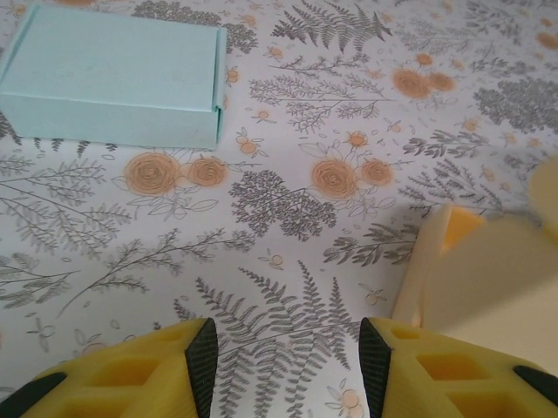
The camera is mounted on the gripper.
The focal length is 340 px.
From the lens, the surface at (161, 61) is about 0.26 m away.
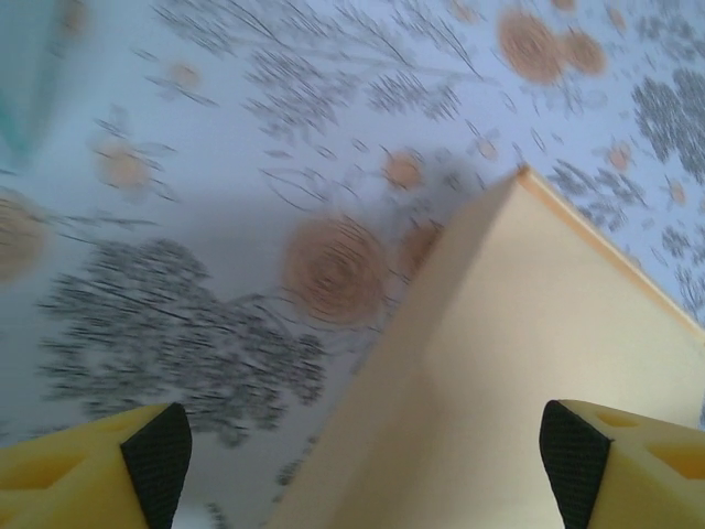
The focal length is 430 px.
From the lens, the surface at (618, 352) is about 0.14 m away.
